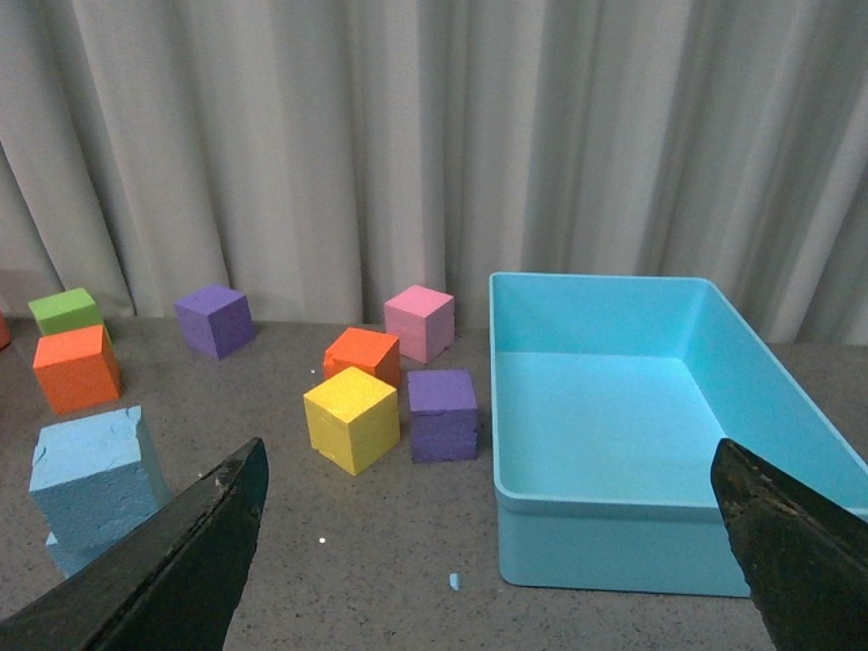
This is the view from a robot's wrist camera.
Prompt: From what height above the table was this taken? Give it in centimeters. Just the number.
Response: 34.7

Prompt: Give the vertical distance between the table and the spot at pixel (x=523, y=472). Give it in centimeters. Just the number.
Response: 0.0

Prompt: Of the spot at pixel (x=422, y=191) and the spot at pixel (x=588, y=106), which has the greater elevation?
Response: spot at pixel (x=588, y=106)

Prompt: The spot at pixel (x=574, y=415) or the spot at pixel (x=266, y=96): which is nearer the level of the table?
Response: spot at pixel (x=574, y=415)

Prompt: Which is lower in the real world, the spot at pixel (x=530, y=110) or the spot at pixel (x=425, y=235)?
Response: spot at pixel (x=425, y=235)

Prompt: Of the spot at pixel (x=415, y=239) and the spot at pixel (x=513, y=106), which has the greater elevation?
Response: spot at pixel (x=513, y=106)

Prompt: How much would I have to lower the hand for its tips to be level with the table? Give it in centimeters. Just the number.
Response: 27.7

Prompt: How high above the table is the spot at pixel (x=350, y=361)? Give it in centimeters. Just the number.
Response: 6.3

